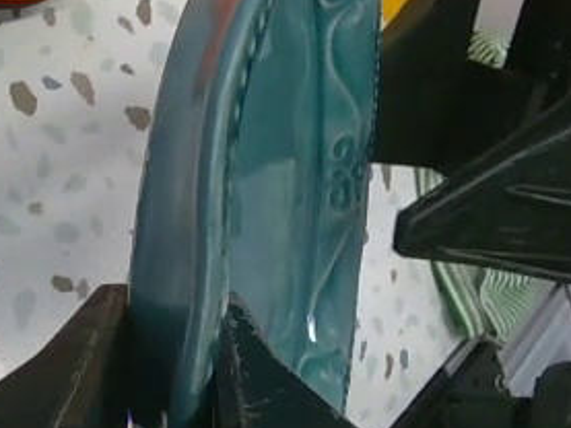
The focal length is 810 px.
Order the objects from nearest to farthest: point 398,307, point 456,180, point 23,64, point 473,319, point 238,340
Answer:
point 238,340
point 456,180
point 23,64
point 398,307
point 473,319

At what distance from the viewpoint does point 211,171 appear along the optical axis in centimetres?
12.0

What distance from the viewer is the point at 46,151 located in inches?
16.02

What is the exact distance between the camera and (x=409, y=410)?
62.3 cm

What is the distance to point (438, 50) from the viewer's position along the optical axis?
1.067 feet

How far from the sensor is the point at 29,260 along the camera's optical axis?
0.39 m

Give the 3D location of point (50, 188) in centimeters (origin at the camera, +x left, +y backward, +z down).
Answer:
(12.1, -40.6, -1.3)

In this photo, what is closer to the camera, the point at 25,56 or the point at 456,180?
the point at 456,180

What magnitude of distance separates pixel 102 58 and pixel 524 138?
27.7 centimetres

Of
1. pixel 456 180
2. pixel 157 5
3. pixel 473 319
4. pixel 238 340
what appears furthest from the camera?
pixel 473 319

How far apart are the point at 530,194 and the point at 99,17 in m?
0.29

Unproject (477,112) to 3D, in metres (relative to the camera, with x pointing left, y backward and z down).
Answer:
(-0.076, -0.326, -0.041)

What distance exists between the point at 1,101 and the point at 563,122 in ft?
0.89

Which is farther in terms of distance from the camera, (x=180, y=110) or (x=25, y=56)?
(x=25, y=56)

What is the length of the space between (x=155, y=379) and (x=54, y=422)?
4.2 centimetres

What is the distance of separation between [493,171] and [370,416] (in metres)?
0.38

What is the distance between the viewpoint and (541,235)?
249mm

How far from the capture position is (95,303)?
0.416 feet

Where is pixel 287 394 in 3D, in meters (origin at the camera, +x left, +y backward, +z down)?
(0.000, -0.094, 0.021)

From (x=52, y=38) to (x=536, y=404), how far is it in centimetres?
41.4

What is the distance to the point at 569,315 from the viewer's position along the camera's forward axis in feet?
2.87

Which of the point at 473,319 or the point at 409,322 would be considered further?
the point at 473,319

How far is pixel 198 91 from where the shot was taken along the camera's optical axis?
12.4cm
